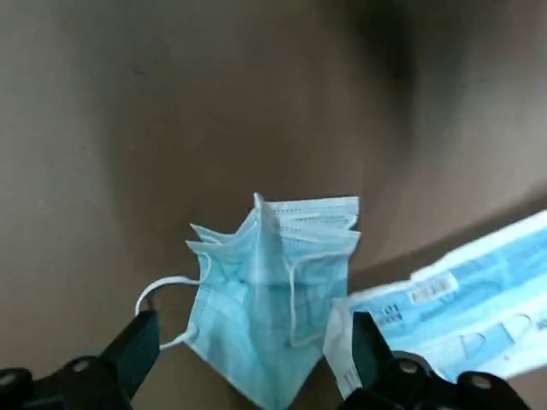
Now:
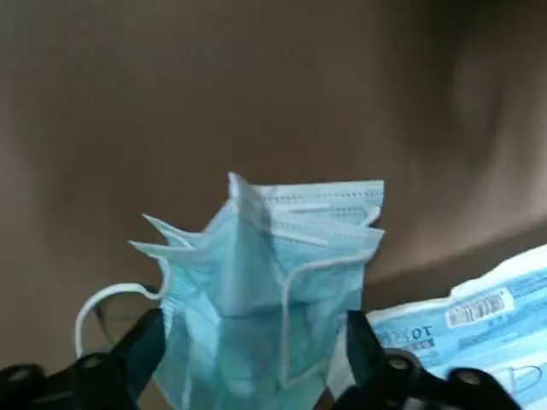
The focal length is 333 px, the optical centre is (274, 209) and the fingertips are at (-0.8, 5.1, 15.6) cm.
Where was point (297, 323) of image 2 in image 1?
[299, 301]
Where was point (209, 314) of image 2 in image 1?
[236, 296]
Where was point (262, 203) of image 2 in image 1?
[273, 214]
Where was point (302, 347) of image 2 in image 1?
[304, 319]
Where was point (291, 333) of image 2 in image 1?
[295, 309]
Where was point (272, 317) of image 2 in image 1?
[281, 296]
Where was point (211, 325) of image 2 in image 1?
[238, 304]
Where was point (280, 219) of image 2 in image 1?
[286, 225]
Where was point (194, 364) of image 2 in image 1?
[225, 332]
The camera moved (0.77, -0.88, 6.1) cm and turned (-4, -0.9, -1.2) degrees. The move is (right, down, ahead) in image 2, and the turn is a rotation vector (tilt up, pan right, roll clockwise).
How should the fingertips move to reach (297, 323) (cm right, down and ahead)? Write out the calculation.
Match in image 1: (299, 301)
Lens distortion: small
Without the rotation = (299, 301) rotated by (4, 0.9, 1.2) degrees = (302, 277)
Shift in y = 277 − 323 = -46 px
Pixels from centre = 277 − 209 = 68 px
Depth = (focal length × move down − pixels from centre × move ahead) ÷ shift = (333 × (-0.88) − 68 × 6.1) ÷ (-46) = (-293.04 − 414.8) ÷ (-46) = -707.84 ÷ (-46) = 15.4 cm
Right of the camera = (x − centre x) × depth ÷ focal length = (297 − 274) × 15.4 ÷ 333 = 1.1 cm
Down from the camera = (y − centre y) × depth ÷ focal length = (323 − 209) × 15.4 ÷ 333 = 5.3 cm
Offset = (right, down, depth) − fingertips = (1.1, 5.3, 15.4) − (-0.8, 5.1, 15.6) = (1.9, 0.2, -0.2) cm
Between the fingers? yes
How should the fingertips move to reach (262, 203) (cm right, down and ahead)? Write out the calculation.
Match in image 1: (273, 214)
Lens distortion: small
Without the rotation = (273, 214) rotated by (4, 0.9, 1.2) degrees = (278, 191)
Shift in x = 278 − 262 = 16 px
Pixels from centre = 278 − 274 = 4 px
Depth = (focal length × move right − pixels from centre × move ahead) ÷ shift = (333 × 0.77 − 4 × 6.1) ÷ 16 = (256.41 − 24.4) ÷ 16 = 232.01 ÷ 16 = 14.5 cm
Right of the camera = (x − centre x) × depth ÷ focal length = (262 − 274) × 14.5 ÷ 333 = -0.5 cm
Down from the camera = (y − centre y) × depth ÷ focal length = (203 − 209) × 14.5 ÷ 333 = -0.3 cm
Offset = (right, down, depth) − fingertips = (-0.5, -0.3, 14.5) − (-0.8, 5.1, 15.6) = (0.3, -5.4, -1.1) cm
Between the fingers? no
